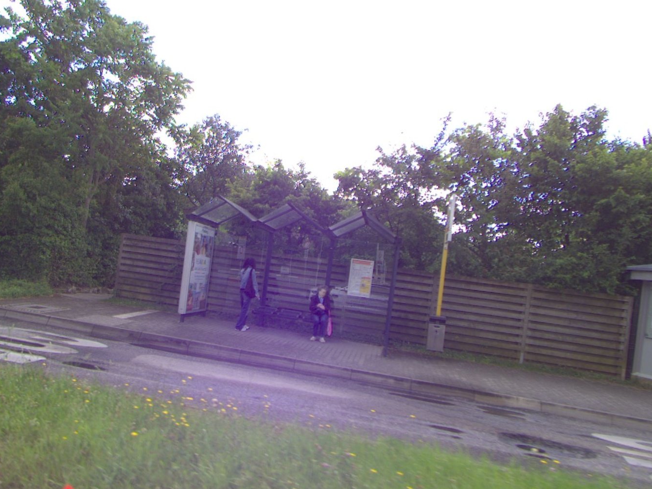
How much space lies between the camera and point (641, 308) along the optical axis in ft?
36.9

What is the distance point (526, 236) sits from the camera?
47.9 feet

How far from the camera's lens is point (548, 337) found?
11.3 metres

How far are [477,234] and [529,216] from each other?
2.95 metres

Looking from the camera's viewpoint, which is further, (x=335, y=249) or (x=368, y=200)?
(x=368, y=200)

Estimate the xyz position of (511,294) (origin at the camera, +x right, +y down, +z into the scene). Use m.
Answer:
(4.28, 1.14, 11.54)

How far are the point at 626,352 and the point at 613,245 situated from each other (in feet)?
8.77

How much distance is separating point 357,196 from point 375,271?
228cm

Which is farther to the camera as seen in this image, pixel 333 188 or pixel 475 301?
pixel 333 188

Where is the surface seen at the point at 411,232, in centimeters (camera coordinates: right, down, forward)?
(205, -28, 1198)

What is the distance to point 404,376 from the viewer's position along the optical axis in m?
8.07

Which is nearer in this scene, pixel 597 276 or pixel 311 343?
pixel 311 343

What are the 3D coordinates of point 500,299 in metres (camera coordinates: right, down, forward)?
(4.01, 1.25, 11.51)

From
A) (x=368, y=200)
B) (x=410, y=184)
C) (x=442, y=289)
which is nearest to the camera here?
(x=442, y=289)

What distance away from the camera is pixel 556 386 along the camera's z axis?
9147mm

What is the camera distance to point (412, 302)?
1176 centimetres

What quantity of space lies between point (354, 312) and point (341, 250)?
162cm

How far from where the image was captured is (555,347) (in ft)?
37.0

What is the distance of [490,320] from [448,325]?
943 mm

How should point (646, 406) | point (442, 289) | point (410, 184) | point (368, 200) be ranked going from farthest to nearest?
point (368, 200), point (410, 184), point (442, 289), point (646, 406)

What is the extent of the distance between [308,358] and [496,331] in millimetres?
5217

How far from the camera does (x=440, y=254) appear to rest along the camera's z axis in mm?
12589

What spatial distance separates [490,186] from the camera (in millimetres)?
13948
